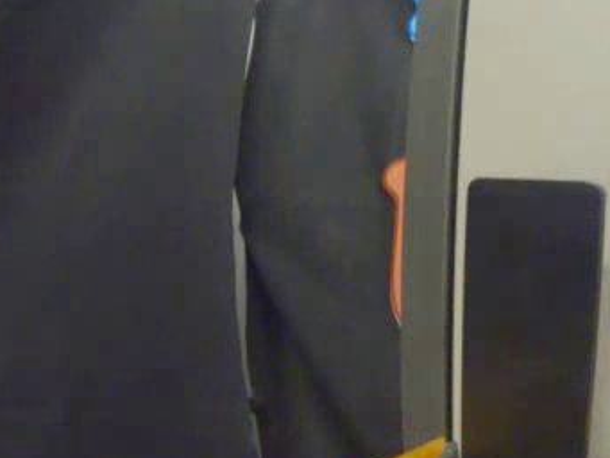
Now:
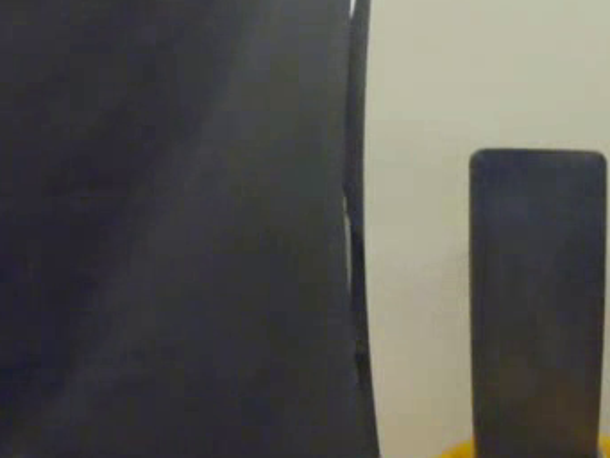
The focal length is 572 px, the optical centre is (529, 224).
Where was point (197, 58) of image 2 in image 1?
[78, 29]
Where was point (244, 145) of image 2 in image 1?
[116, 135]
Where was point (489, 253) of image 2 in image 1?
moved
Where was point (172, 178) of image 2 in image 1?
[38, 173]
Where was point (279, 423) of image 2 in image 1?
out of view
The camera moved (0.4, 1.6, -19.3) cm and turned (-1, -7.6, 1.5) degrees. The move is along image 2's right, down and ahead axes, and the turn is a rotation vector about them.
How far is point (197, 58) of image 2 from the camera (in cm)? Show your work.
Same point in image 1: (78, 29)
Lens distortion: too large to triangulate
Depth by eye ≈ 91.8 cm
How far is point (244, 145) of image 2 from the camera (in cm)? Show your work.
Same point in image 1: (116, 135)
Lens distortion: too large to triangulate
Depth by eye ≈ 91.8 cm
